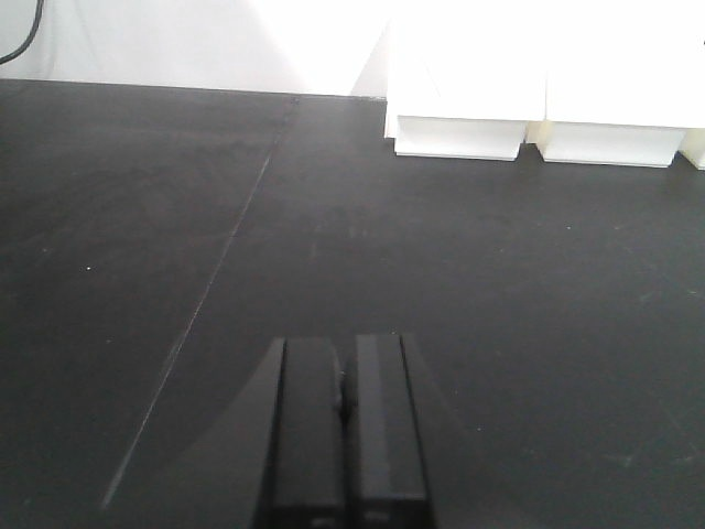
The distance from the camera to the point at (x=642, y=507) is 25.7 centimeters.
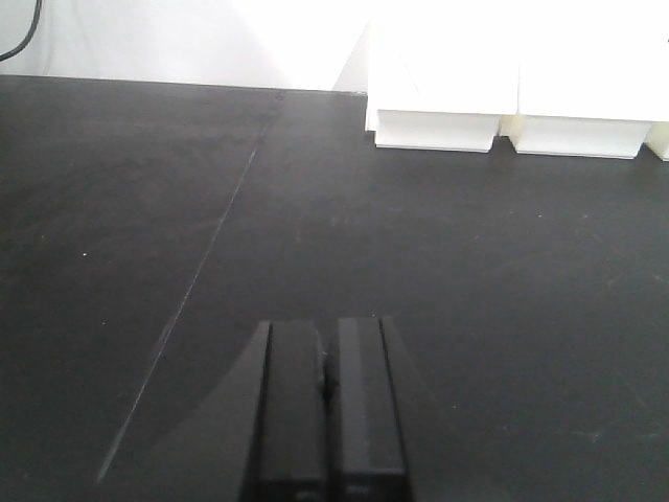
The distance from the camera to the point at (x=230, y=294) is 36.7 centimeters.
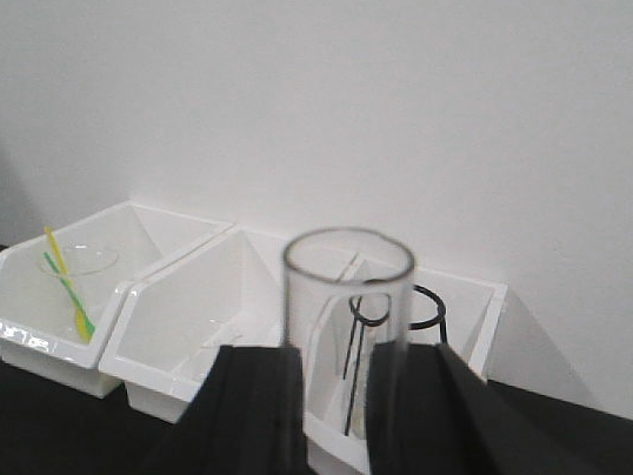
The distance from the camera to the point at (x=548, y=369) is 60.4 centimeters.
